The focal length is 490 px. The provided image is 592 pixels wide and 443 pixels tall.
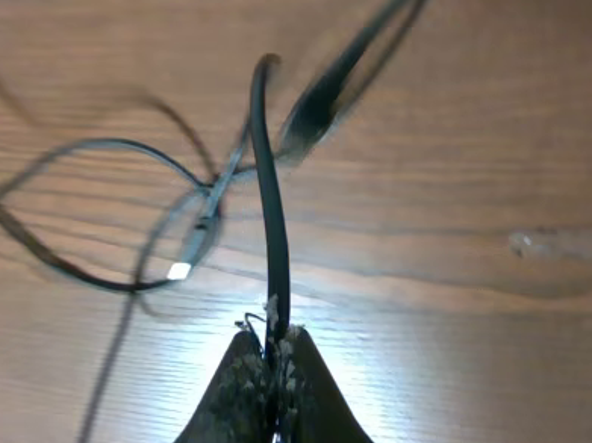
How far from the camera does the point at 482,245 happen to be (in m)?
0.287

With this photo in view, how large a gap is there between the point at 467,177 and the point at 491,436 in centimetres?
15.5

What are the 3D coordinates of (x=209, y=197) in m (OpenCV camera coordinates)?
(-0.054, -0.015, 0.305)

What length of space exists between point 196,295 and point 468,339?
16.8cm

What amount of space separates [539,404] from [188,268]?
22.4cm

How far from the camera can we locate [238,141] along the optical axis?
29.7cm

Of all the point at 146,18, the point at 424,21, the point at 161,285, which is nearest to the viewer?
the point at 424,21

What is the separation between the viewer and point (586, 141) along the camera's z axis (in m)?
0.270

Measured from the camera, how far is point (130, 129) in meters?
0.306

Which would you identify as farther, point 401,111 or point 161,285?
point 161,285

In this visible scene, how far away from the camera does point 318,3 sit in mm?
277

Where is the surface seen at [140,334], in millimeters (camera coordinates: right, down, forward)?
(-105, 77, 328)

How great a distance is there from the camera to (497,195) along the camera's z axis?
0.281 metres

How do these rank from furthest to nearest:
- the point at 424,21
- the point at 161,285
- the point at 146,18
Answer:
the point at 161,285 > the point at 146,18 > the point at 424,21

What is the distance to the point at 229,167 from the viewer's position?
30.1 cm

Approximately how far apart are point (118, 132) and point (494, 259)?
9.45 inches

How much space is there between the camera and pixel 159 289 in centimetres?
32.1

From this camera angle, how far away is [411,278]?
296mm

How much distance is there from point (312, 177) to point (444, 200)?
0.076 meters

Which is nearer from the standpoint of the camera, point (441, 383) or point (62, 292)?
point (441, 383)

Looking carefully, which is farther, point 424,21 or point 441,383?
point 441,383

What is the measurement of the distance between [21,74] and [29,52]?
16mm

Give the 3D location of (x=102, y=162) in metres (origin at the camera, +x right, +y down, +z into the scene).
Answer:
(-0.127, -0.039, 0.312)
